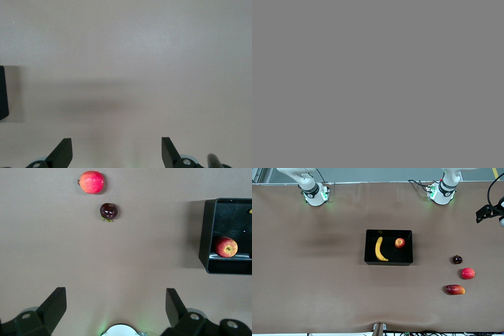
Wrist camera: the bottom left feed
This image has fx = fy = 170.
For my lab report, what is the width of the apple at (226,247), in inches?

2.7 inches.

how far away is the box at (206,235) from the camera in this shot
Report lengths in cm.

56.4 centimeters.

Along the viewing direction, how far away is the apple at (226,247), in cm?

55.6 centimeters.

